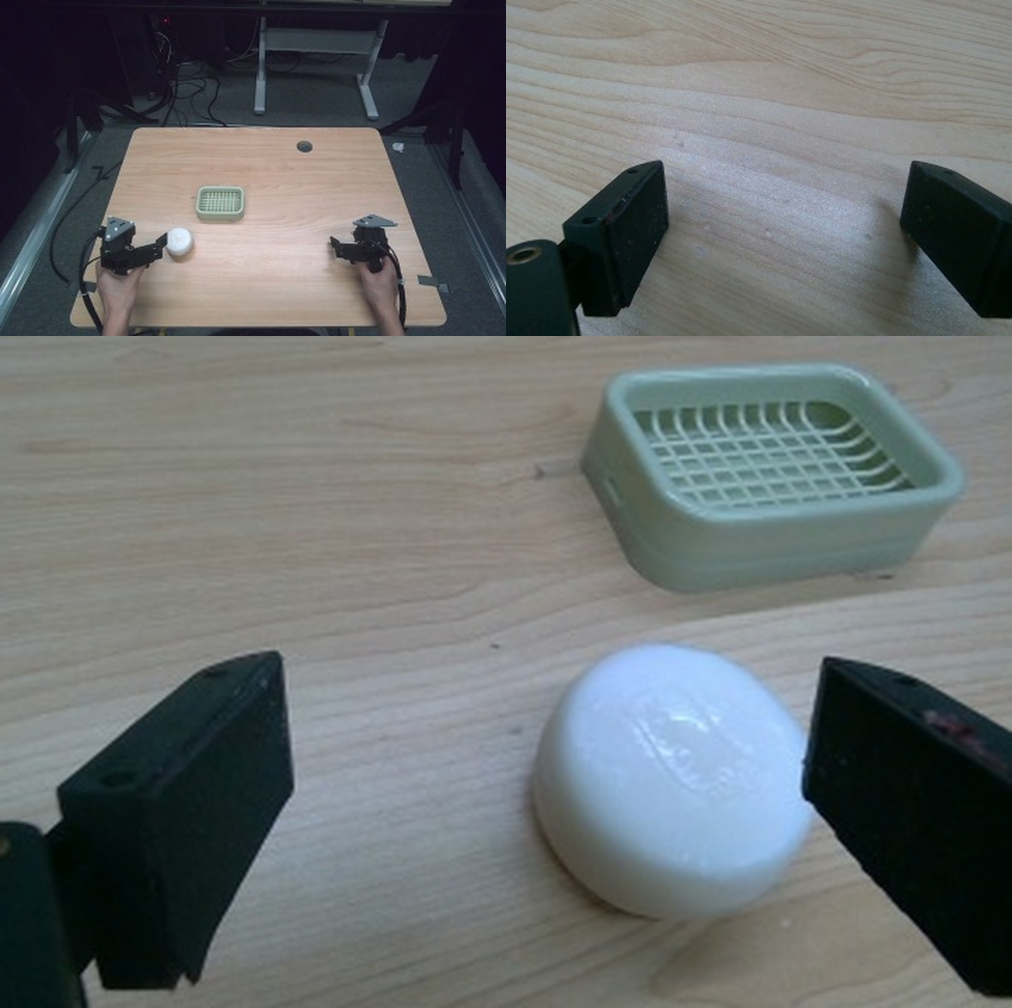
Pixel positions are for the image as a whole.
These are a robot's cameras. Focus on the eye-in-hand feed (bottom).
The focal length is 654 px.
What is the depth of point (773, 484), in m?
0.245
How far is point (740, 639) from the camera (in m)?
0.220
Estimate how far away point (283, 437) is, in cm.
25.6
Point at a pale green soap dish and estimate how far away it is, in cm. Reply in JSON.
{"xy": [770, 471], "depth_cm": 24.9}
